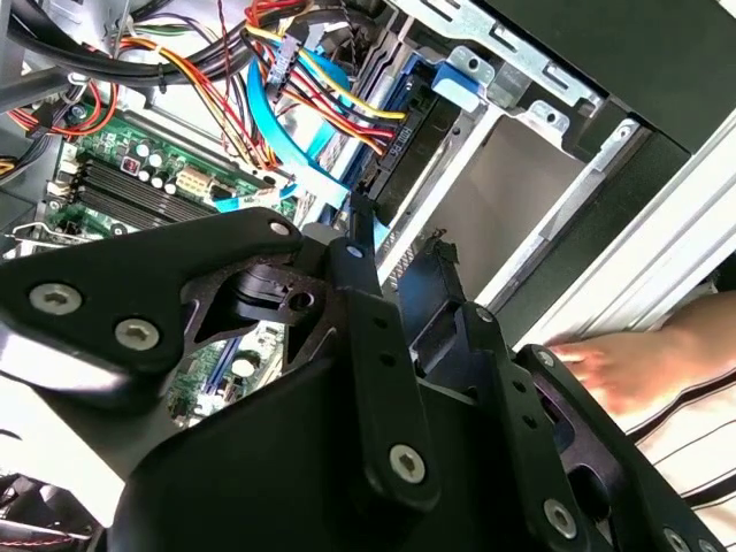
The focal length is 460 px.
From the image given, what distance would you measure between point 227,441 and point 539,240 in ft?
0.506

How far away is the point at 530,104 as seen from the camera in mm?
166

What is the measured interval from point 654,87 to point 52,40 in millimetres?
242

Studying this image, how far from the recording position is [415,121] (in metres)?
0.166

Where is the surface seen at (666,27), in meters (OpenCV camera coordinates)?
(0.093, -0.077, 0.140)

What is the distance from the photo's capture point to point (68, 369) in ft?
0.200

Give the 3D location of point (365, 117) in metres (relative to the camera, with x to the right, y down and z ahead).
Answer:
(0.000, -0.056, 0.163)

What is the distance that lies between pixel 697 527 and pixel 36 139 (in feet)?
1.206

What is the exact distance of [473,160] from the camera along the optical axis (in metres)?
0.319

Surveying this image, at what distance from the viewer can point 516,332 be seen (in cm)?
19.9

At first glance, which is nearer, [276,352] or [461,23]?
[461,23]

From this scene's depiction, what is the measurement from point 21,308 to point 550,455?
8.6 centimetres

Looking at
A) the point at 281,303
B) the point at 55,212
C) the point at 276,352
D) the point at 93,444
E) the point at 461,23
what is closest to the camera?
the point at 93,444

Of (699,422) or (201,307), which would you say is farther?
(699,422)

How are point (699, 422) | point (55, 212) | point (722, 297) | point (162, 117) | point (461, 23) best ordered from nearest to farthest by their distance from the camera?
1. point (461, 23)
2. point (162, 117)
3. point (55, 212)
4. point (722, 297)
5. point (699, 422)

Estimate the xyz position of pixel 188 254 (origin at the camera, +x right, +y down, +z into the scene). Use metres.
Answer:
(-0.034, -0.004, 0.087)

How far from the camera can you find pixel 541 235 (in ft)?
0.597

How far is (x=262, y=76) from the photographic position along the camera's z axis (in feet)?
0.497

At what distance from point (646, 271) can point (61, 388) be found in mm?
445

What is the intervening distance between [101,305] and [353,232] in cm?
7.3

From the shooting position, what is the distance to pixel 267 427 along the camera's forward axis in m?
0.069

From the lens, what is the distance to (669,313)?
0.434m

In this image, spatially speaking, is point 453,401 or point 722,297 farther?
point 722,297
